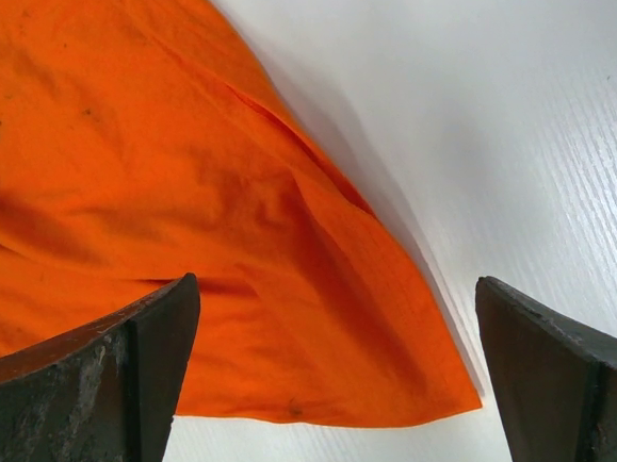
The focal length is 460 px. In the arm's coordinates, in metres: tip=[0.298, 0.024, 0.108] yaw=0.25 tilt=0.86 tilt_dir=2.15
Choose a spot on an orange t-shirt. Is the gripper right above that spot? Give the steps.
Orange t-shirt: at (111, 167)
Going straight down, the gripper lands at: (399, 252)
Error right in the image: about -0.187 m
Error up in the image: about 0.044 m
Image right, in the arm's axes = (cos(yaw), sin(yaw)) = (cos(0.25), sin(0.25)) = (0.969, 0.247)
Image up, in the arm's axes = (-sin(yaw), cos(yaw)) = (-0.247, 0.969)
Move = error right * image right + error up * image up = -0.187 * (0.969, 0.247) + 0.044 * (-0.247, 0.969) = (-0.192, -0.004) m
Target = tip + move = (0.298, 0.024) + (-0.192, -0.004) = (0.106, 0.020) m
Length of the move = sqrt((-0.192)^2 + (-0.004)^2) = 0.192 m
Lined up (within 0.02 m)? 0.192 >= 0.02, so no
